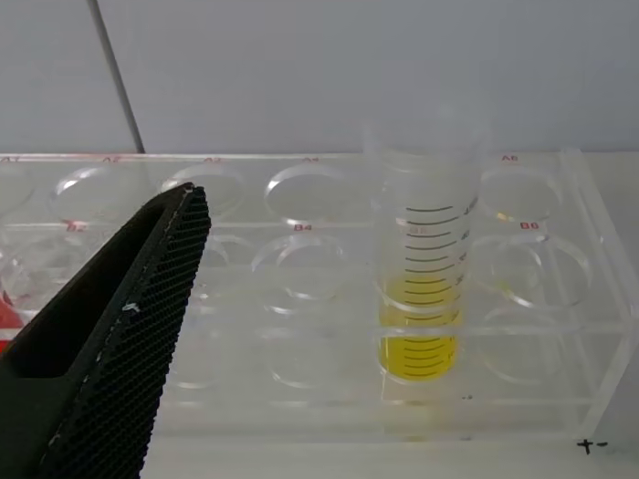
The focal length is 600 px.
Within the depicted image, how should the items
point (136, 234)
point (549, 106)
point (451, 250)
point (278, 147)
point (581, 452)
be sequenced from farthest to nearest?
point (278, 147) → point (549, 106) → point (581, 452) → point (451, 250) → point (136, 234)

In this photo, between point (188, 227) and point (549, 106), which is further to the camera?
point (549, 106)

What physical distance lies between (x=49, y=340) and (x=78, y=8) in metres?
0.25

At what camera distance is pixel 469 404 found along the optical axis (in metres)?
0.22

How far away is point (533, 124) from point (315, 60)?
127 mm

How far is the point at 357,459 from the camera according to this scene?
21.2 cm

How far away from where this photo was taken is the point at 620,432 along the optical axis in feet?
0.69

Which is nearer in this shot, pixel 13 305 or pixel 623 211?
pixel 13 305

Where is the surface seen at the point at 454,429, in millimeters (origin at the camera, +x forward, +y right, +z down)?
(215, 50, 69)

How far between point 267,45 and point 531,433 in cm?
21.6

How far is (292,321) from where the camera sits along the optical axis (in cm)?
24.0

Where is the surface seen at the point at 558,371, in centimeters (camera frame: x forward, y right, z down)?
(21.8, 9.1, 5.0)

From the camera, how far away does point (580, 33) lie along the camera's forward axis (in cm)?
28.2

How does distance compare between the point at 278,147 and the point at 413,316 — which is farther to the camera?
the point at 278,147

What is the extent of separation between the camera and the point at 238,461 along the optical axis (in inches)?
8.47

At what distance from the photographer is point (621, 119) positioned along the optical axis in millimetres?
316

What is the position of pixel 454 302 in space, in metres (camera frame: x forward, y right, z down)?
(0.173, 0.040, 0.019)

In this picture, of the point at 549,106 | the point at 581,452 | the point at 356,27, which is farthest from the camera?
the point at 549,106

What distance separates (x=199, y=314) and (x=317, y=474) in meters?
0.08

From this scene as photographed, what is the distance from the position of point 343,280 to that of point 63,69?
0.18 metres

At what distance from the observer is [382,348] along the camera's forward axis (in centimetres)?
18.6

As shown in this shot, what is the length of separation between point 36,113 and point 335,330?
0.706 ft

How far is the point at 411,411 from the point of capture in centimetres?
21.8
